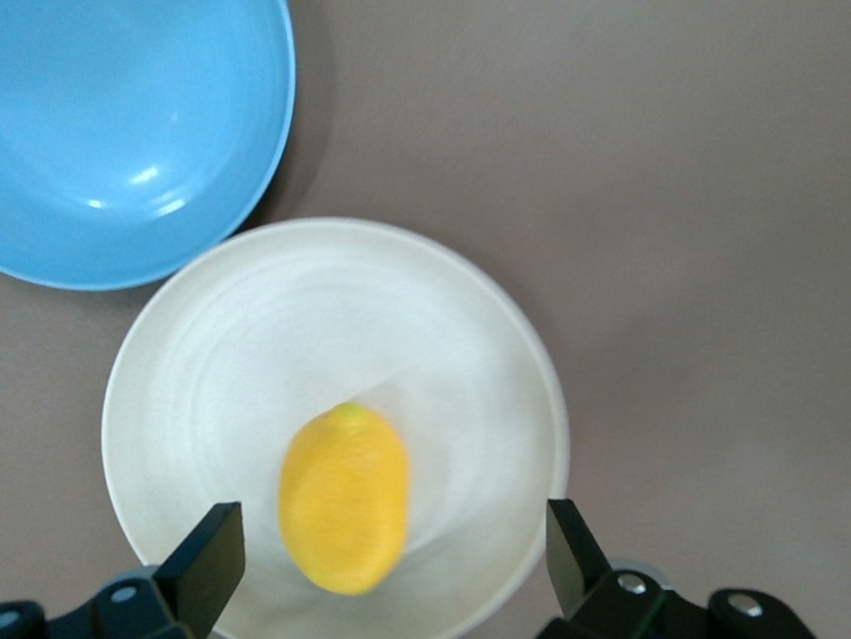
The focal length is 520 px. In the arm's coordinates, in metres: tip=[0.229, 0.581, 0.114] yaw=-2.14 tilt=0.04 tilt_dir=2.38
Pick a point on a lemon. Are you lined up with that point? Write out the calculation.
Lemon: at (343, 471)
Where the gripper would land: (406, 411)
Error right in the picture ~ -0.025 m
Error up in the picture ~ -0.013 m
Picture right, in the arm's axes = (cos(yaw), sin(yaw)) = (cos(-2.14), sin(-2.14)) = (-0.539, -0.842)
Picture up, in the arm's axes = (-sin(yaw), cos(yaw)) = (0.842, -0.539)
Move = error right * picture right + error up * picture up = -0.025 * (-0.539, -0.842) + (-0.013) * (0.842, -0.539) = (0.003, 0.028) m
Target = tip + move = (0.229, 0.581) + (0.003, 0.028) = (0.232, 0.609) m
Length of the move = sqrt(0.003**2 + 0.028**2) = 0.028 m
Lined up (within 0.02 m)? 0.028 >= 0.02, so no
